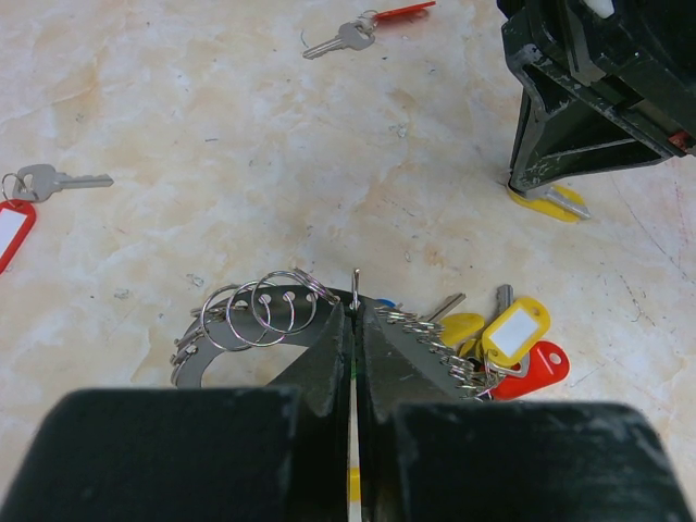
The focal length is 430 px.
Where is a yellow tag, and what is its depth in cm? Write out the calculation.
Position in the image: (517, 325)
Opposite edges: (498, 316), (530, 348)
Apparent span = sqrt((530 - 498)^2 + (348 - 316)^2) = 45 px
Physical span ≈ 2.2 cm
Depth = focal length * physical span / apparent span = 430 * 2.2 / 45 = 21.0 cm
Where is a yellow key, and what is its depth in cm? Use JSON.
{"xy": [549, 203], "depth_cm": 25.7}
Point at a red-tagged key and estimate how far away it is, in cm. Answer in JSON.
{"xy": [60, 181], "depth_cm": 24.2}
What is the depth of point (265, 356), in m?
0.214
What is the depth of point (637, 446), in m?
0.033
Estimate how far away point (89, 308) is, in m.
0.218
